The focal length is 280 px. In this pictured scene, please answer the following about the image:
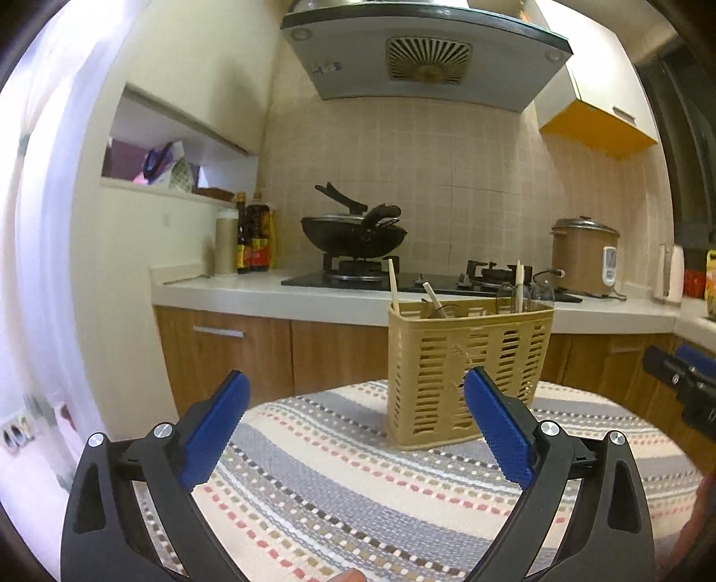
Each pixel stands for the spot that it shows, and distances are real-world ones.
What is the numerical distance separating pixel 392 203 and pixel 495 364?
0.884 m

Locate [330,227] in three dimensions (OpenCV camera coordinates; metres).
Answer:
(-0.070, -0.173, 0.672)

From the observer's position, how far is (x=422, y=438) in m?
0.252

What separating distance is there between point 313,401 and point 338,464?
0.118 metres

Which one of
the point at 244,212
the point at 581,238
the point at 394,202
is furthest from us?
the point at 394,202

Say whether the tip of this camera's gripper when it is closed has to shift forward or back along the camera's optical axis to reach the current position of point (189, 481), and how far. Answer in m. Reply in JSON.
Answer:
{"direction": "back", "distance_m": 0.075}

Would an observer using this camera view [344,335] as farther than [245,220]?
No

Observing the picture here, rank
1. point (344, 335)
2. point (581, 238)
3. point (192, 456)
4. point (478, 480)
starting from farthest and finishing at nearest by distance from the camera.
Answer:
point (581, 238) → point (344, 335) → point (478, 480) → point (192, 456)

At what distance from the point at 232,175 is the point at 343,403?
1116 millimetres

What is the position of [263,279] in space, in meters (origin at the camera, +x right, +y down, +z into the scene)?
(-0.244, -0.044, 0.686)

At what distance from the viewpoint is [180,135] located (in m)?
0.677

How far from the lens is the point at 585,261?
63.6cm

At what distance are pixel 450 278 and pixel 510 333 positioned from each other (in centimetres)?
58.5

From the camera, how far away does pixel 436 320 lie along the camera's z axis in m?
0.225

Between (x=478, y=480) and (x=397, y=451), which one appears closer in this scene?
(x=478, y=480)

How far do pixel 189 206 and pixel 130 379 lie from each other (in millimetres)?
508

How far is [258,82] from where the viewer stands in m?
0.869

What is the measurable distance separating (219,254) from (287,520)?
72.5 cm

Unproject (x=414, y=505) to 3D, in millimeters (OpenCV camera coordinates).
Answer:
(47, 175, 179)

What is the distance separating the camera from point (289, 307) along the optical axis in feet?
1.659

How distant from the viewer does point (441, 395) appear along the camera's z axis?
0.794 feet

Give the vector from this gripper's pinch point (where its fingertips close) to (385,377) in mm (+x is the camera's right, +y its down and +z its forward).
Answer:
(52, 119, 378)

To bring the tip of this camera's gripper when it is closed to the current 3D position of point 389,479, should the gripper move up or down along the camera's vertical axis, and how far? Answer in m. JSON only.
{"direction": "down", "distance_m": 0.134}

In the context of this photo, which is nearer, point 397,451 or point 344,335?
point 397,451

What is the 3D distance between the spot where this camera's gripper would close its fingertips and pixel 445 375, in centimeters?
13.9

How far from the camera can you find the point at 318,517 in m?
0.167

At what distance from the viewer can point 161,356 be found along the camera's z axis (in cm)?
58.6
